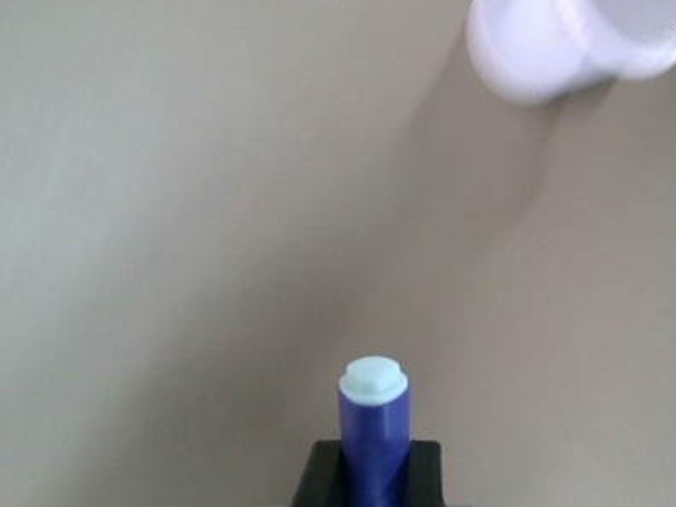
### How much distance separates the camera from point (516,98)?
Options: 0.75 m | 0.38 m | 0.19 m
0.38 m

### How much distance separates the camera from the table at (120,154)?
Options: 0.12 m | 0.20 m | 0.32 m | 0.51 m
0.32 m

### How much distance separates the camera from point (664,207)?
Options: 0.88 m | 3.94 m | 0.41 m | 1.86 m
0.41 m

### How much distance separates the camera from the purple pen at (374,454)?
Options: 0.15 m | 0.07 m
0.15 m

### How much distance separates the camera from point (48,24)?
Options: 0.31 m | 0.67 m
0.31 m

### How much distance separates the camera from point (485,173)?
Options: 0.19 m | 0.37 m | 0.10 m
0.37 m

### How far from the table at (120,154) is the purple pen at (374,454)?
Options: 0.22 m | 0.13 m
0.22 m

